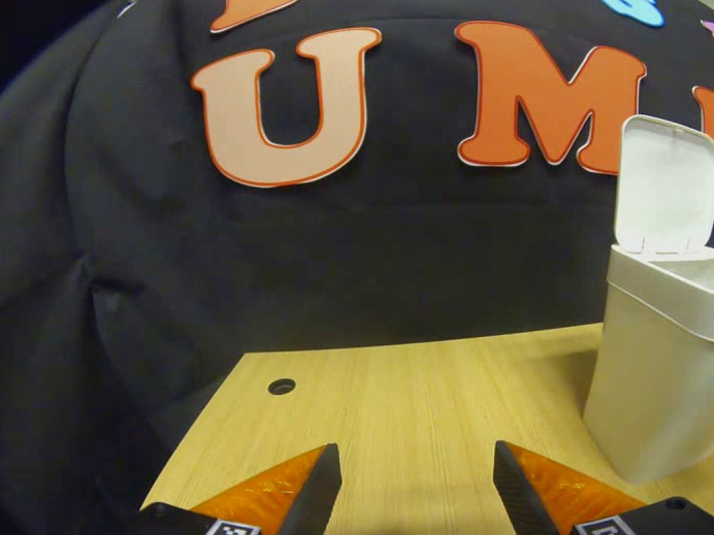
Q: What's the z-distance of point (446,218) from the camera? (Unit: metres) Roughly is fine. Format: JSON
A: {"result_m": 0.50}
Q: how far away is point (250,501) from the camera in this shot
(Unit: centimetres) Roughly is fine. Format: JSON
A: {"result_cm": 8}
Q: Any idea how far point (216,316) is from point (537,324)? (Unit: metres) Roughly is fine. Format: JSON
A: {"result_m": 0.63}
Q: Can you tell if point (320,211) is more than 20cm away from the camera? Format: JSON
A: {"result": true}
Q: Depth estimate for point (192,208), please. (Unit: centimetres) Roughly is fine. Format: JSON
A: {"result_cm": 50}
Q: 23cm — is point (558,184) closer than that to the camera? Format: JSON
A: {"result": false}
